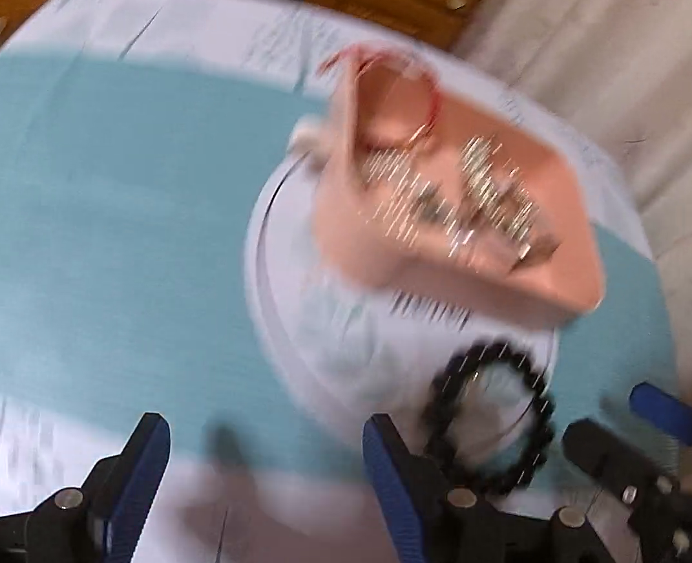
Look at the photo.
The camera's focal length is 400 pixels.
Q1. Distance of the spot at pixel (x=15, y=17) from the lens?
A) 596 mm
B) 1289 mm
C) 2786 mm
A1. A) 596 mm

Q2. Distance of the spot at pixel (x=291, y=88) from the lens?
A) 901 mm
B) 134 mm
C) 253 mm
D) 478 mm
A2. C) 253 mm

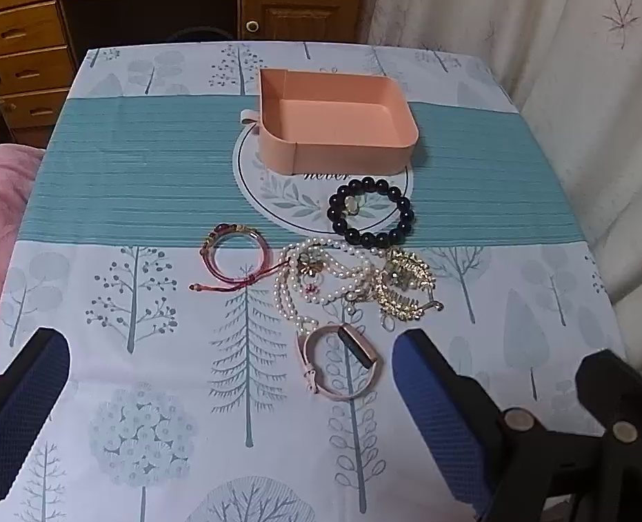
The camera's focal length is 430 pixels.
Q3. Distance of the spot at pixel (x=509, y=70) from the lens?
A) 178 mm
B) 660 mm
C) 426 mm
D) 275 mm
A3. B) 660 mm

Q4. Distance of the spot at pixel (x=198, y=56) from the lens?
A) 2007 mm
B) 1319 mm
C) 866 mm
D) 569 mm
A4. D) 569 mm

